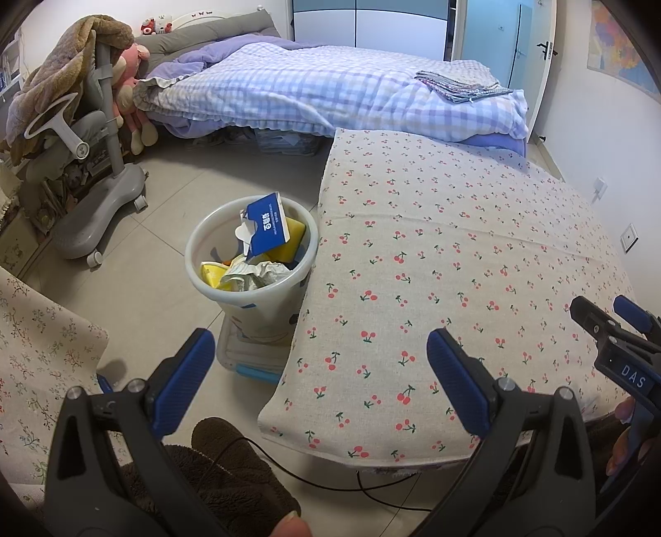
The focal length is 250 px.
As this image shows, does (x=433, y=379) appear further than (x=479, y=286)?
No

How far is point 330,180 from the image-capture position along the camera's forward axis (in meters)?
0.407

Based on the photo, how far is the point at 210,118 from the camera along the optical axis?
0.869m

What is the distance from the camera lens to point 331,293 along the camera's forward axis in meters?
0.272

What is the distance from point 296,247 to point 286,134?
84.1 cm

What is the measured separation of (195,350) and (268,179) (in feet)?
3.097

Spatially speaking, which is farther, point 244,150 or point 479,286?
point 244,150

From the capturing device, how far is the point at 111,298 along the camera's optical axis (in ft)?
1.994

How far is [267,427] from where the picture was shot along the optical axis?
0.198 m

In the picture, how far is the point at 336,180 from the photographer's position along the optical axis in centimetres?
40.6

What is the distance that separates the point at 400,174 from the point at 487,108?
29.9 cm

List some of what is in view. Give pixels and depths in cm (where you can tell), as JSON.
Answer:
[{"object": "yellow wrapper", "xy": [212, 274], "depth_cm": 30.8}, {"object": "yellow sponge", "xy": [296, 229], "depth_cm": 33.6}, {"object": "blue carton", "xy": [269, 225], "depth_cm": 32.6}, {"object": "bed", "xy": [330, 91], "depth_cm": 59.4}, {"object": "grey chair", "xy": [98, 198]}, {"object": "clear box", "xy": [247, 355]}]

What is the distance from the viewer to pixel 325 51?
1.209m

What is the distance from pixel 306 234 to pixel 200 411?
451mm

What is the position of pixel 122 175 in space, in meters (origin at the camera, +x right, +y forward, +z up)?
(-0.917, 0.865, 0.392)

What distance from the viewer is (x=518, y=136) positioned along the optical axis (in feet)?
1.338

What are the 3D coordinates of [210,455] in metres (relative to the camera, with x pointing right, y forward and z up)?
(-0.192, 0.315, -0.340)

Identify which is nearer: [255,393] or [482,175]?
[482,175]
